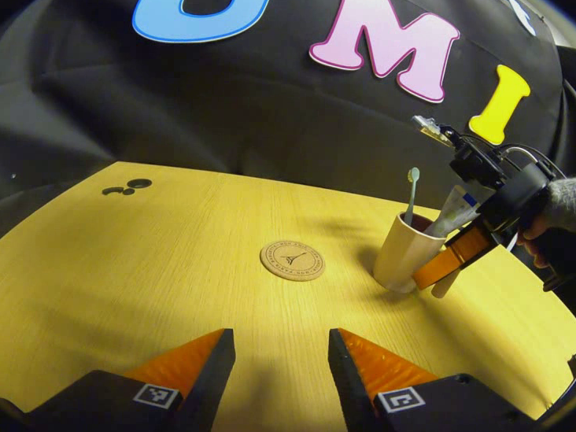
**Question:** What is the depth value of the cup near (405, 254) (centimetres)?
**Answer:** 29.5

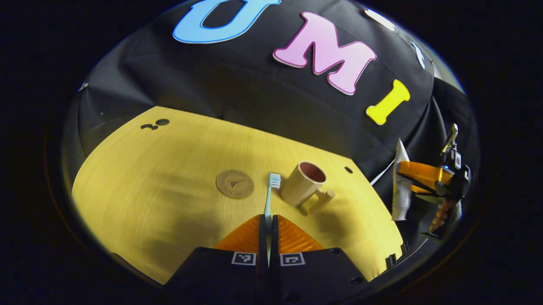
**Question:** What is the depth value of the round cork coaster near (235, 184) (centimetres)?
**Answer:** 30.7

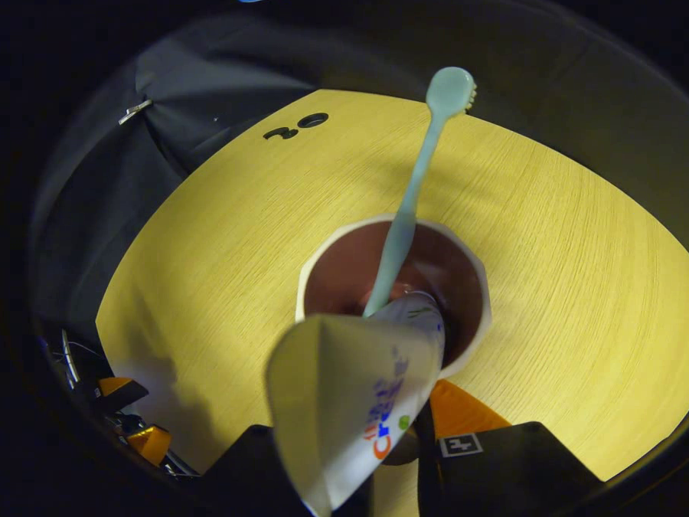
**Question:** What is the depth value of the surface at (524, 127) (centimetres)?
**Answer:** 22.3

